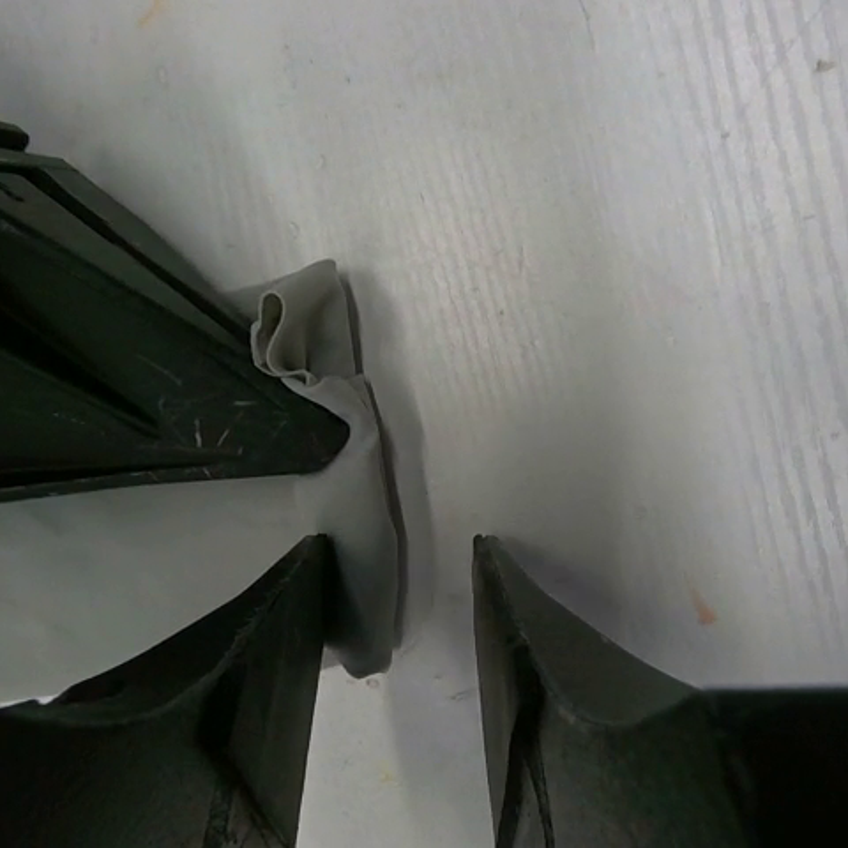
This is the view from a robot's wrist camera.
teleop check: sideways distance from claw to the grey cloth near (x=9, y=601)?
The left/right gap between the gripper fingers and the grey cloth near (x=9, y=601) measures 5 in left.
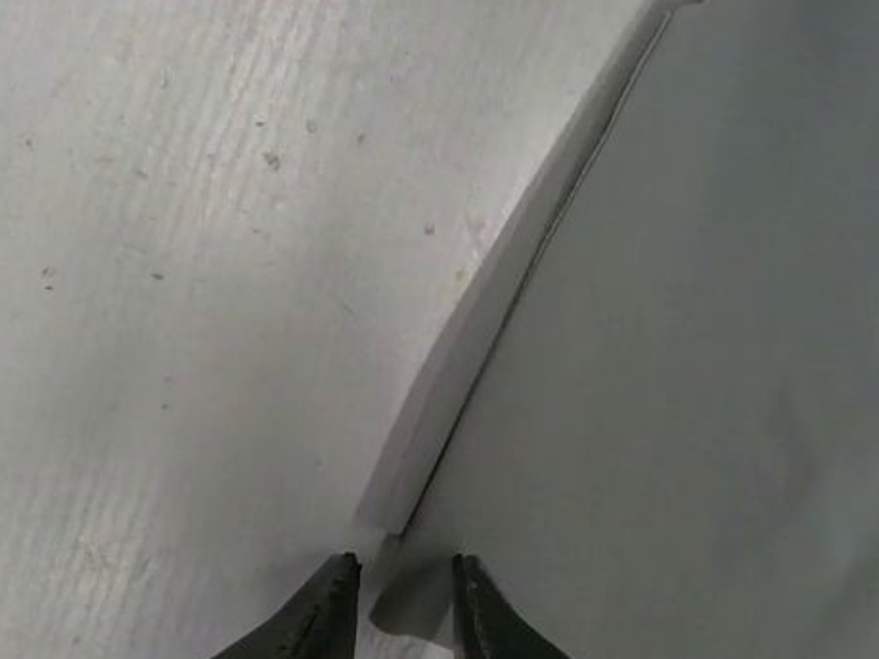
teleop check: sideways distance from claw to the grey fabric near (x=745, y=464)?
The left/right gap between the gripper fingers and the grey fabric near (x=745, y=464) measures 3 in right.
